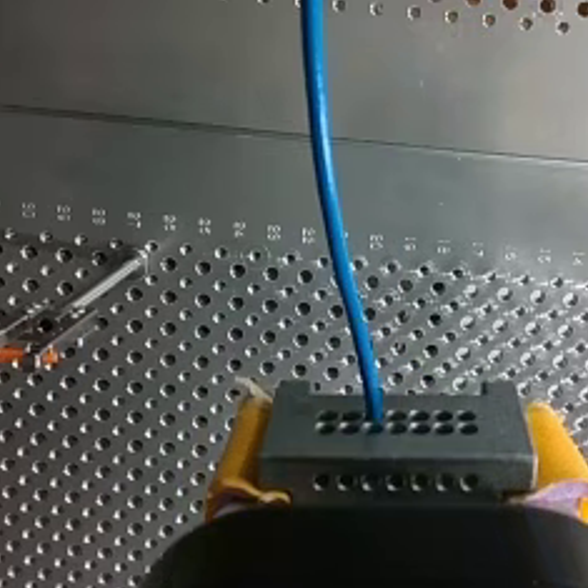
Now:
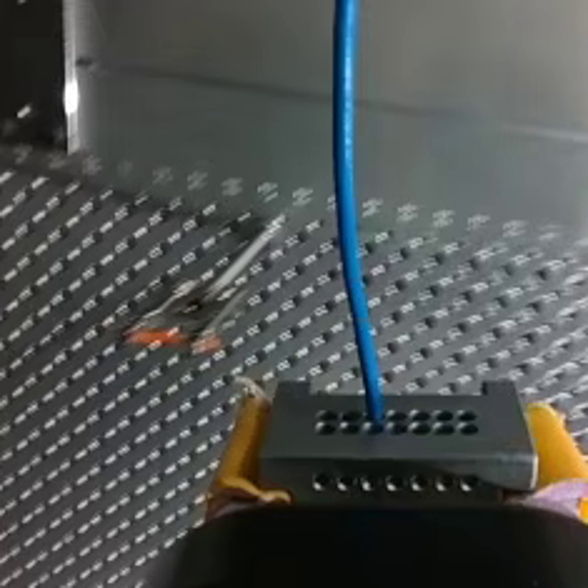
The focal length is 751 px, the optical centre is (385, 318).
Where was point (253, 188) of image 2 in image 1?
[121, 218]
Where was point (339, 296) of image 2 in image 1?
[215, 317]
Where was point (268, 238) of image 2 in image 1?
[141, 264]
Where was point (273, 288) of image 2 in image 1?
[151, 315]
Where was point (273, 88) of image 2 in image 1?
[136, 119]
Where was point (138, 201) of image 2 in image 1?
[8, 237]
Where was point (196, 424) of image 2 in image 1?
[82, 458]
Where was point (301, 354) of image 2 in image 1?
[184, 378]
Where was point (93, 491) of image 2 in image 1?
out of view
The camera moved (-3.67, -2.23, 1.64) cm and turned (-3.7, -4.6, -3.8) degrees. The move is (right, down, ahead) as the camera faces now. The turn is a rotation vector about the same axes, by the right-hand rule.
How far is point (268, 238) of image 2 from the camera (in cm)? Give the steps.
Same point in image 1: (141, 264)
Lens distortion: small
With the camera's turn undone = (141, 264) rotated by (3.7, 4.6, 3.8) degrees = (210, 203)
Parallax in x = 210 - 268 = -58 px
Pixels from centre = 210 - 385 = -175 px
Depth = (focal length * move right - pixels from centre * move ahead) / parallax = (751 * (-3.67) - (-175) * 1.64) / (-58) = (-2756.17 - (-287)) / (-58) = -2469.17 / (-58) = 42.6 cm
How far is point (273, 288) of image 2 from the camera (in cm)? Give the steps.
Same point in image 1: (151, 315)
Lens distortion: small
With the camera's turn undone = (151, 315) rotated by (3.7, 4.6, 3.8) degrees = (217, 254)
Parallax in x = 217 - 273 = -56 px
Pixels from centre = 217 - 385 = -168 px
Depth = (focal length * move right - pixels from centre * move ahead) / parallax = (751 * (-3.67) - (-168) * 1.64) / (-56) = (-2756.17 - (-275.52)) / (-56) = -2480.65 / (-56) = 44.3 cm
